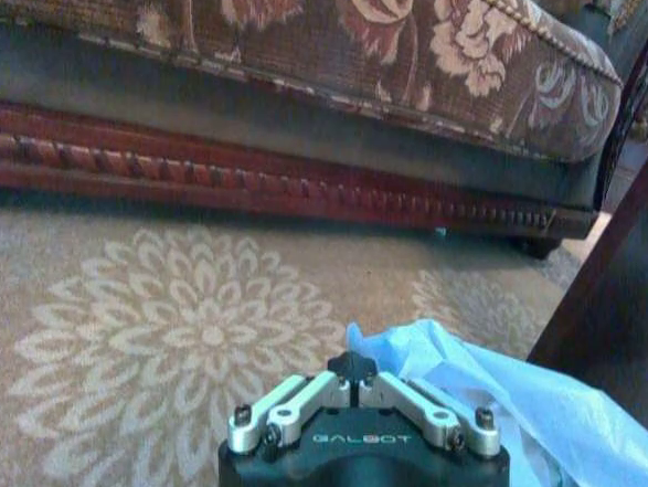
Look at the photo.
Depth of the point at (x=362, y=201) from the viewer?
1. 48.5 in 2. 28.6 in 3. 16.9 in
2
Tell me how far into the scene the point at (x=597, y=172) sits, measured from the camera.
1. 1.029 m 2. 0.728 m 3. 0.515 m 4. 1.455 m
1
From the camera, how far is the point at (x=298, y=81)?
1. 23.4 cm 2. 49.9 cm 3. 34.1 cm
2
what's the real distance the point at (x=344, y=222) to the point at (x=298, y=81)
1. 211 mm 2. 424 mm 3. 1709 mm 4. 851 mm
2
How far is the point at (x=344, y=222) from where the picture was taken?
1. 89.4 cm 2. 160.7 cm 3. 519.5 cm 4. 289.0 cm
1
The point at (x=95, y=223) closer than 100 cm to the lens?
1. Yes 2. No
1
